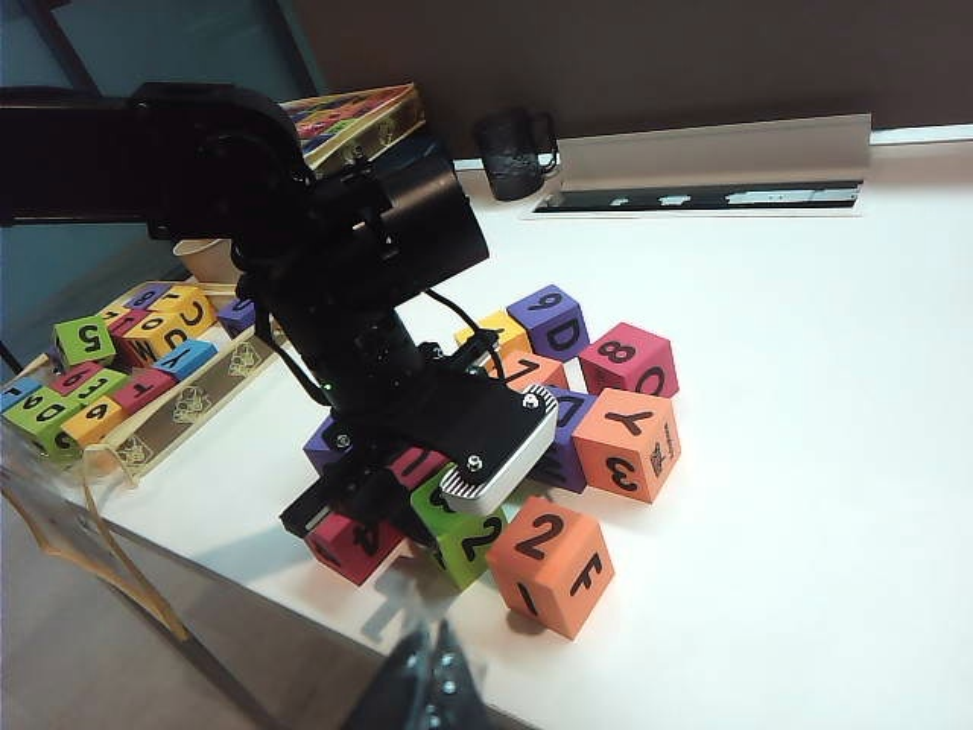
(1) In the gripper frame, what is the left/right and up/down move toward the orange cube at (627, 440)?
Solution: right: 8.8 centimetres, then down: 19.3 centimetres
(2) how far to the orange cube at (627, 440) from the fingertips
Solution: 36.2 centimetres
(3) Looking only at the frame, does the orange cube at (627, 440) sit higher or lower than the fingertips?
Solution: higher
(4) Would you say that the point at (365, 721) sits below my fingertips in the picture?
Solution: yes
